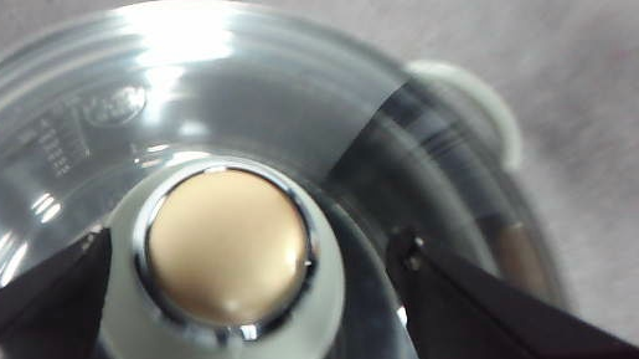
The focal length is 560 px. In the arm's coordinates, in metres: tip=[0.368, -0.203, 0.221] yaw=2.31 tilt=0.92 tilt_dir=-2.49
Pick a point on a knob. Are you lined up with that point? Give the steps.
Knob: at (227, 260)
Going straight down, the gripper lands at: (248, 253)
Gap right in the image ≈ -0.006 m
Gap up in the image ≈ -0.002 m
Image right, in the arm's axes = (cos(yaw), sin(yaw)) = (cos(2.31), sin(2.31)) = (-0.674, 0.739)
Image up, in the arm's axes = (-sin(yaw), cos(yaw)) = (-0.739, -0.674)
Move = gap right · image right + gap up · image up = -0.006 · (-0.674, 0.739) + (-0.002) · (-0.739, -0.674) = (0.006, -0.003) m
Goal = tip + move = (0.368, -0.203) + (0.006, -0.003) = (0.374, -0.206) m
Distance to move = √(0.006² + (-0.003)²) = 0.007 m
Lined up (within 0.02 m)? 0.007 < 0.02, so yes
